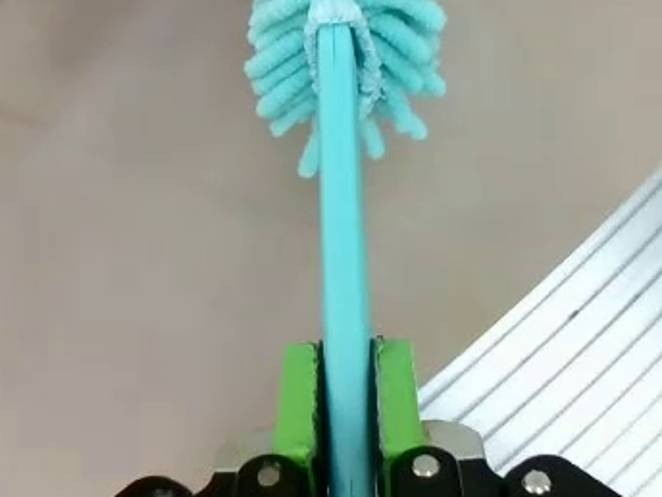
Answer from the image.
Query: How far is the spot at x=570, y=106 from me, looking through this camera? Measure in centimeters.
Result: 46.0 cm, roughly.
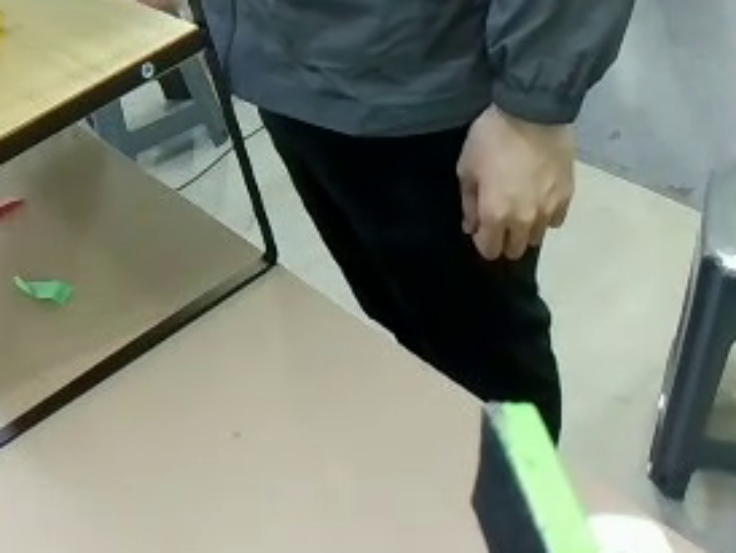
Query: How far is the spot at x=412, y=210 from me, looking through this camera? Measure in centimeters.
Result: 80.0 cm, roughly.
